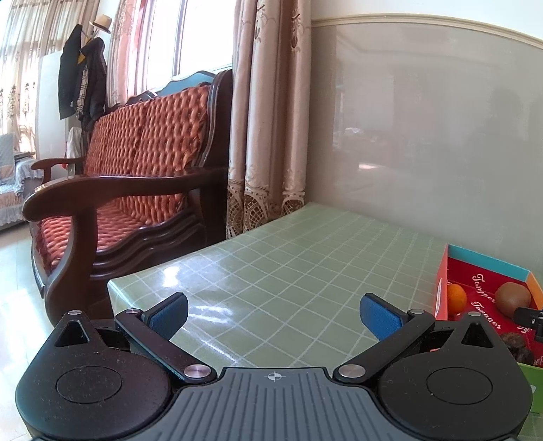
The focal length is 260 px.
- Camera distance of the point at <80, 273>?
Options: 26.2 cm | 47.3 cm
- 47.3 cm
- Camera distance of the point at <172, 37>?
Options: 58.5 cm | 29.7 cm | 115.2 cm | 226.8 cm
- 115.2 cm
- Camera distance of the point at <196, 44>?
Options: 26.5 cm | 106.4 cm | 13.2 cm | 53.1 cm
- 106.4 cm
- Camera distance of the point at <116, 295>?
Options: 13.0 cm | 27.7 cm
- 27.7 cm
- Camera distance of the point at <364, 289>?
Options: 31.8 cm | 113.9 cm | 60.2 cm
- 31.8 cm
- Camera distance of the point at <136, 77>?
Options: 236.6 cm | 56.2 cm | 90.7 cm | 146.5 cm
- 146.5 cm
